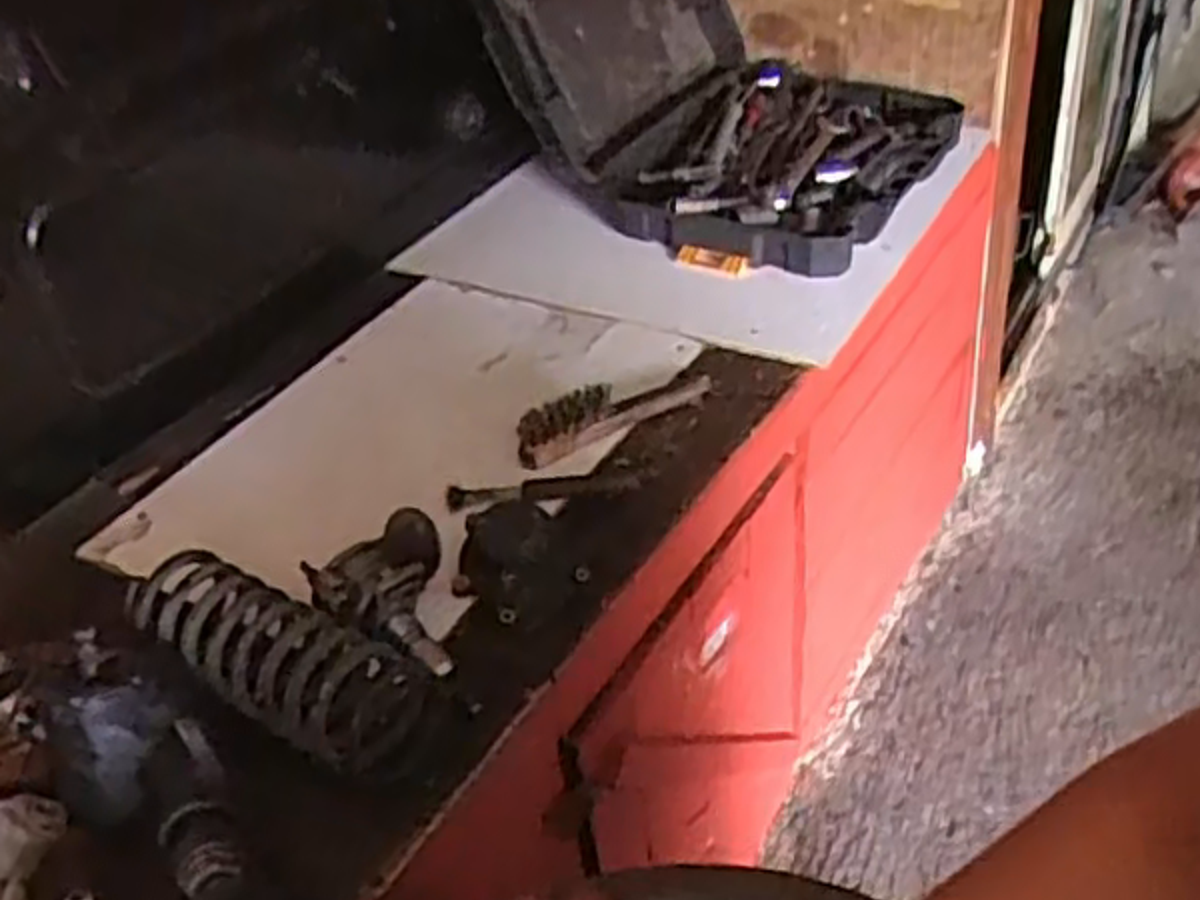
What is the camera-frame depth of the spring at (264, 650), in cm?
89.1
